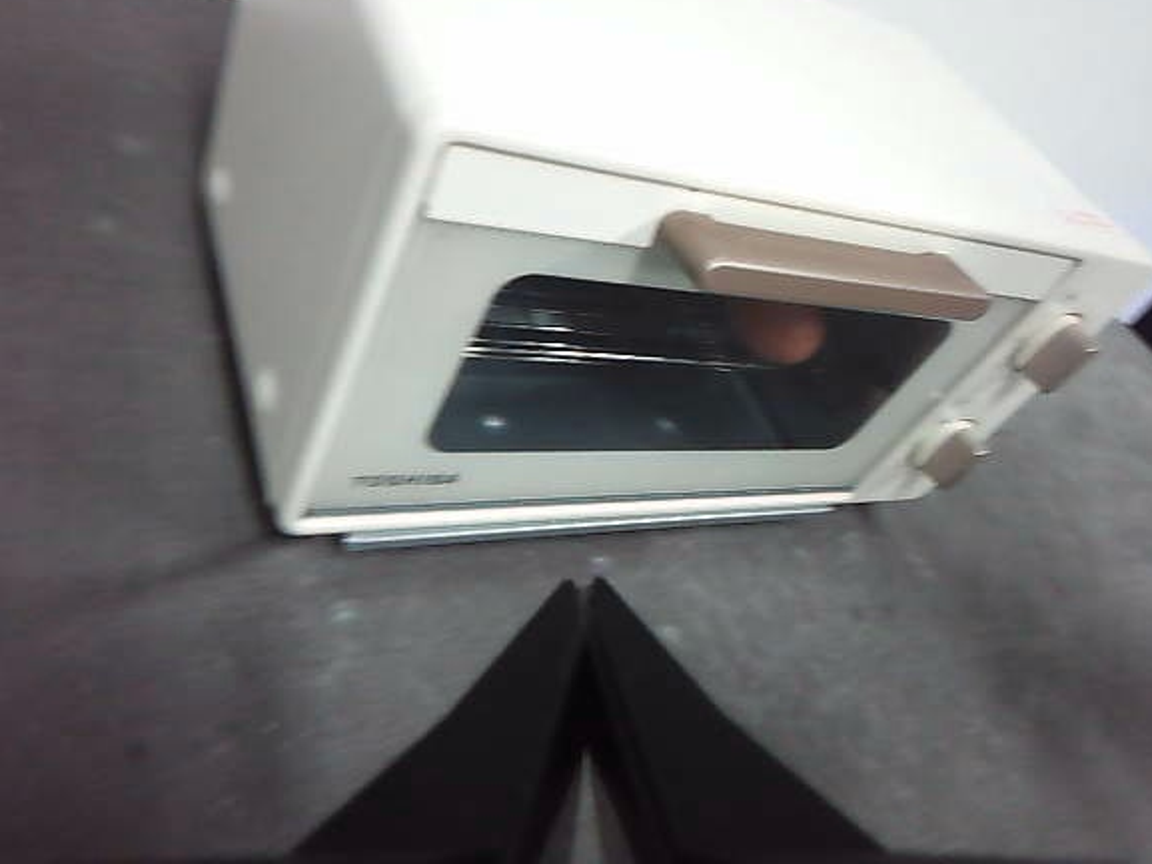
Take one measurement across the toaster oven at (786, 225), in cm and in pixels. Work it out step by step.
Real size ~ 40.5 cm
Edge pixels: (212, 225), (1117, 225)
Size in pixels = 1117 - 212 = 905 px
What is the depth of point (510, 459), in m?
0.346
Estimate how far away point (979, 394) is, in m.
0.445
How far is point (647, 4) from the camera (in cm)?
34.5
